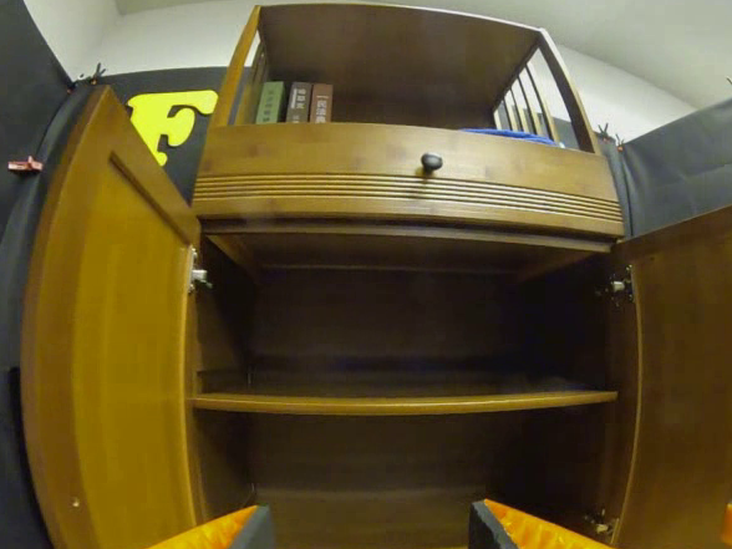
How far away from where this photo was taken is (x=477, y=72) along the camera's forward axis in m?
0.81

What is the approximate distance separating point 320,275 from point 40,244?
2.171 ft

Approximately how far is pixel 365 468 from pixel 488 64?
1.05 metres

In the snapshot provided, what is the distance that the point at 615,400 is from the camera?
452 mm

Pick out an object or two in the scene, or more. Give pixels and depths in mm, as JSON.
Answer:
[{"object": "wooden shoe cabinet", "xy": [403, 183], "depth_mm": 471}]

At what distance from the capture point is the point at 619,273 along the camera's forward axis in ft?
1.54

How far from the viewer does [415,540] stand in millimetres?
529

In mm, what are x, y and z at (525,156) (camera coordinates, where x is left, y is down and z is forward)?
(-218, -190, 498)

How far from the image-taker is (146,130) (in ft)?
3.04

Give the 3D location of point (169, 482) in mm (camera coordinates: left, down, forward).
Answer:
(193, 224, 304)

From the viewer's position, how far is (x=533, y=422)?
28.04 inches

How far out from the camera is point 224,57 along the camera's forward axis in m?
1.07

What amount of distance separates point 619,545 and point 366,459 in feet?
1.78

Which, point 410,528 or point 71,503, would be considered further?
point 410,528

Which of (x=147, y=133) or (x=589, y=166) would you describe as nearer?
(x=589, y=166)

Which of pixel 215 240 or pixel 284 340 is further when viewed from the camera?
pixel 284 340

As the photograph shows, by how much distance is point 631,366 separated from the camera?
0.43 metres

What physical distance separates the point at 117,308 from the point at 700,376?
0.57 meters
